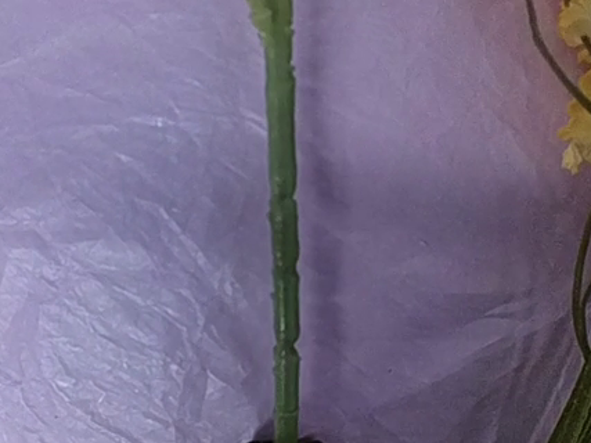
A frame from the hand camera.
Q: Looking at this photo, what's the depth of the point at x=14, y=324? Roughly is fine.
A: 9cm, roughly.
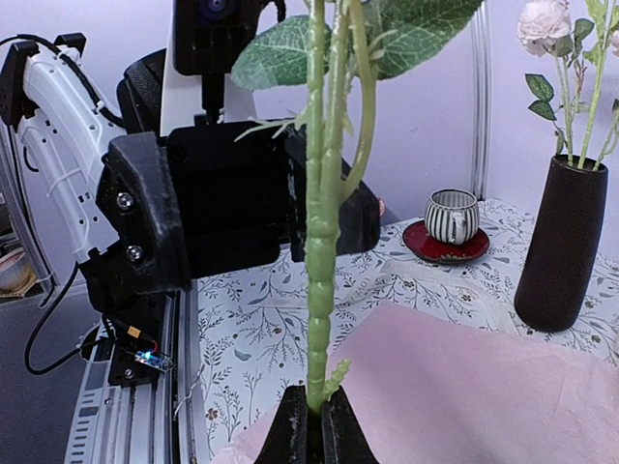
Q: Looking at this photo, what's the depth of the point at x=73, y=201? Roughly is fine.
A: 31cm, roughly.
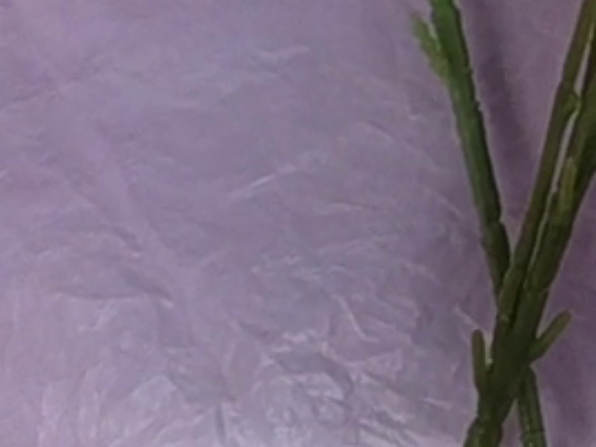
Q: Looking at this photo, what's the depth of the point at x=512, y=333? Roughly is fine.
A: 12cm, roughly.
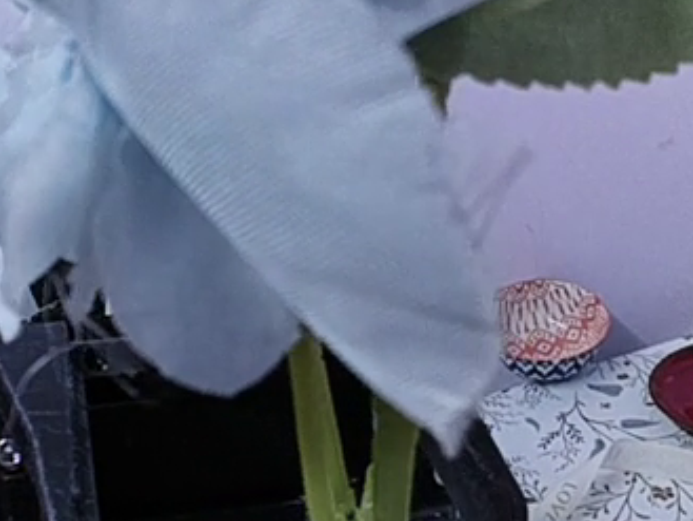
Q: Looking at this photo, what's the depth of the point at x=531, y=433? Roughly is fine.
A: 54cm, roughly.
